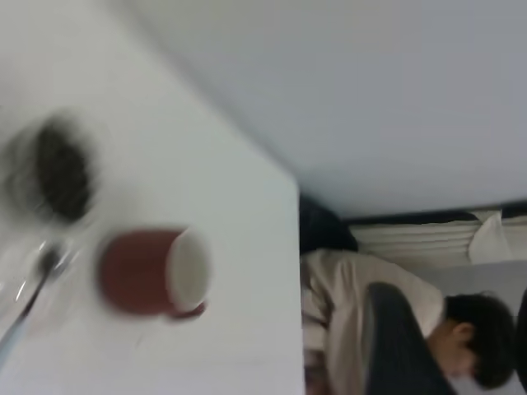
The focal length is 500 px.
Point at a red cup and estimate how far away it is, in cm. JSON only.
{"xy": [154, 273], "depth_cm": 46.9}
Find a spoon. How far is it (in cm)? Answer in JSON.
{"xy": [52, 263], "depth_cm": 44.0}
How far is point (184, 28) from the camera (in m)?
0.594
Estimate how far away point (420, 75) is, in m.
0.692
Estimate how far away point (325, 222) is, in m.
1.251
